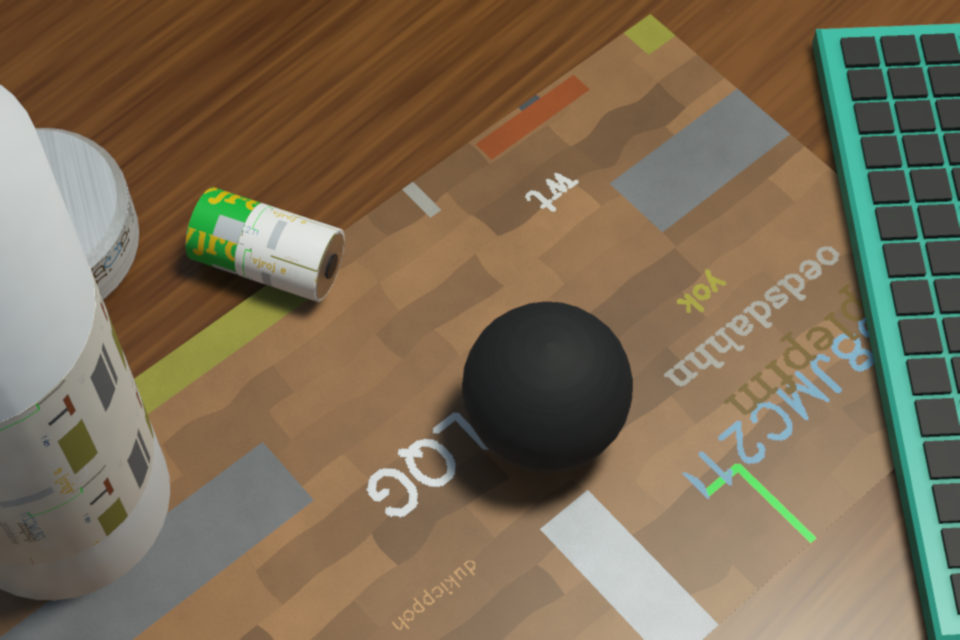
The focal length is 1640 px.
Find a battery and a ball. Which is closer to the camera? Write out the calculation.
Battery: at (265, 244), depth ≈ 69.5 cm
Ball: at (547, 387), depth ≈ 62.5 cm
Comparison: 62.5 < 69.5
Closer: ball
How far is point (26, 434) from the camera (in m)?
0.531
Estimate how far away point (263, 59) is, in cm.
78.3
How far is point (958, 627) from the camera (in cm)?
63.3
